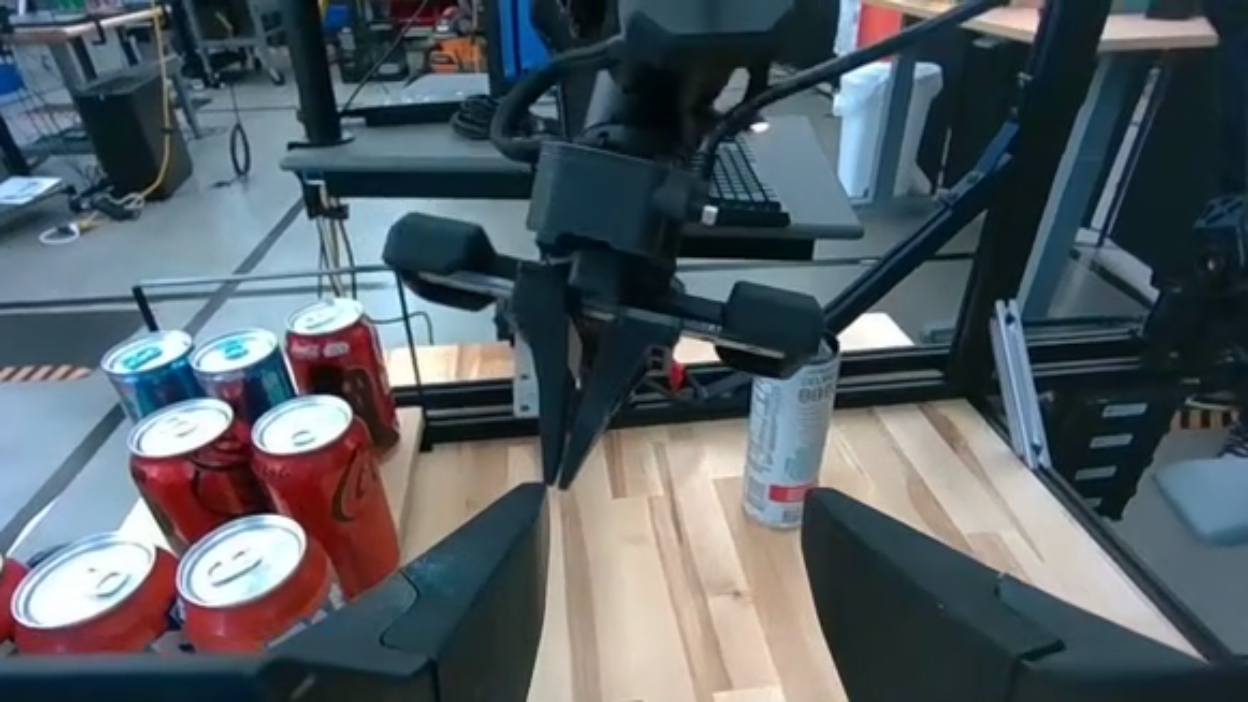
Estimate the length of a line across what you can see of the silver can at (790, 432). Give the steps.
Real size ~ 5.6 cm
Edges: (747, 427), (826, 437)
Size in the image = sqrt((826 - 747)**2 + (437 - 427)**2) = 80 px
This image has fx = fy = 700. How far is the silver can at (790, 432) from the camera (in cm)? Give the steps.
Distance = focal length * real size / size in the image = 700 * 5.6 / 80 = 49.0 cm
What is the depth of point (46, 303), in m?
2.835
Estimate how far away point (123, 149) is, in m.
3.607
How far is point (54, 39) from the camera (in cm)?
343.0
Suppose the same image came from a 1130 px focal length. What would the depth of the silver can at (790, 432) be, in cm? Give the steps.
Distance = focal length * real size / size in the image = 1130 * 5.6 / 80 = 79.1 cm
